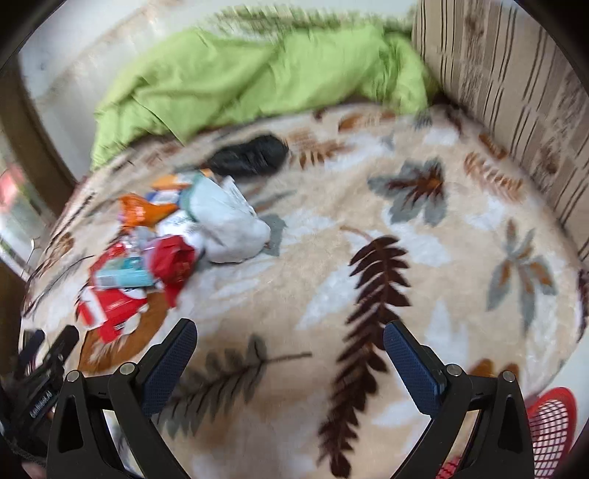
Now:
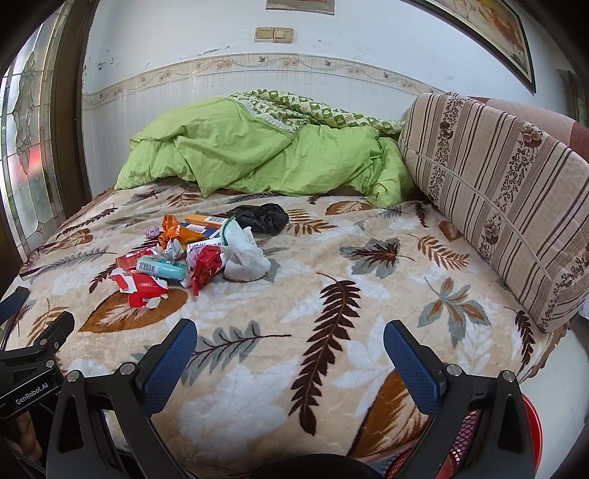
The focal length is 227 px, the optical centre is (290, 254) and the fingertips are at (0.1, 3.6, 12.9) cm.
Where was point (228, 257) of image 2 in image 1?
[206, 235]
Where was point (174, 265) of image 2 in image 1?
[138, 269]
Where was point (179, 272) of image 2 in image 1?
[145, 276]
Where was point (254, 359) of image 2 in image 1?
[263, 398]
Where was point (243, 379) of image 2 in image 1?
[254, 427]
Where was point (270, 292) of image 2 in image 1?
[275, 276]
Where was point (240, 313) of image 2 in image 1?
[236, 322]
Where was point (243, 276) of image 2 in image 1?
[233, 258]
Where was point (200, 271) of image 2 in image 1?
[167, 273]
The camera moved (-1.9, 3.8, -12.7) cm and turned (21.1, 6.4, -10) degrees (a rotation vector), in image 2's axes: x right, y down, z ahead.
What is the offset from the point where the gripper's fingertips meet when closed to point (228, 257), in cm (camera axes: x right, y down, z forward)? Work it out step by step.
In image 1: (206, 235)
Lens distortion: small
Without the rotation = (206, 235) rotated by (-21.1, -6.4, 10) degrees = (170, 303)
Parallax in x = 170 - 228 = -58 px
Pixels from centre = 170 - 290 = -120 px
Depth = (focal length · move right - pixels from centre · move ahead) / parallax = (227 · (-1.9) - (-120) · (-12.7)) / (-58) = (-431.3 - 1524) / (-58) = -1955.3 / (-58) = 33.7 cm
Right of the camera ≈ -9.4 cm
Down from the camera ≈ 0.5 cm
Offset = (right, down, depth) - fingertips = (-9.4, 0.5, 33.7) - (0.1, 3.6, 12.9) = (-9.5, -3.1, 20.8) cm
Would closing now pinch that exact spot? no
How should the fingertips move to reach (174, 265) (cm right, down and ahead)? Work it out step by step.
In image 1: (138, 269)
Lens distortion: too large to triangulate
Depth ≈ 30.0 cm
Right of the camera ≈ -17.0 cm
Down from the camera ≈ 1.7 cm
Offset = (right, down, depth) - fingertips = (-17.0, 1.7, 30.0) - (0.1, 3.6, 12.9) = (-17.1, -1.9, 17.1) cm
Would closing now pinch that exact spot? no
